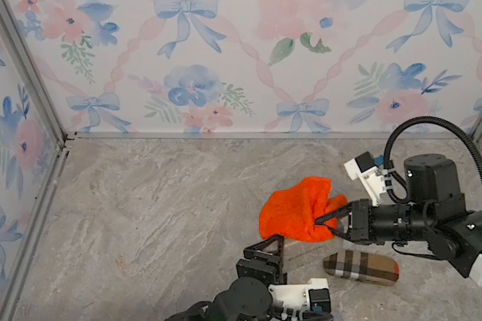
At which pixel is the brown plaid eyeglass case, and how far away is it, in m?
(366, 267), 0.940 m
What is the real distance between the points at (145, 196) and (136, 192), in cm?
2.5
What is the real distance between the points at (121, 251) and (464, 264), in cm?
72.1
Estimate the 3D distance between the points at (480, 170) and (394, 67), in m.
0.620
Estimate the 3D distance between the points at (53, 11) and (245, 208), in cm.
63.3
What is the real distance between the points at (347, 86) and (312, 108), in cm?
11.1
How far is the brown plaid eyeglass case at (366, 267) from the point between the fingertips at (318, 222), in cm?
26.7
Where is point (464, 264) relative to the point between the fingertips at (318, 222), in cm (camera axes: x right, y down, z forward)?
15.6, 3.7, -18.3
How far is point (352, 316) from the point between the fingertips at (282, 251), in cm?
26.8
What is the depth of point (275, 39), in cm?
104.6
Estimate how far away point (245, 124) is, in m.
1.243
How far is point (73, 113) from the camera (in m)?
1.210
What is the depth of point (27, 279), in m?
0.974
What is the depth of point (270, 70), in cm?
111.0
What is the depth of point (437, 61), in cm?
108.6
